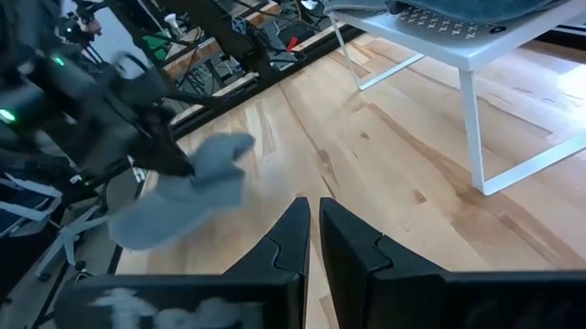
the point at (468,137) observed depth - 0.26 meters
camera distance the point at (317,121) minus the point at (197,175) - 0.15 meters
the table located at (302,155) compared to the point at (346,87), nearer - the table located at (302,155)
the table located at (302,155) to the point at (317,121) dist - 0.09 meters
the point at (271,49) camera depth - 0.76 meters
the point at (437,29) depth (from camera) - 0.25 meters
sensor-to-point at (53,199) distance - 2.06 meters
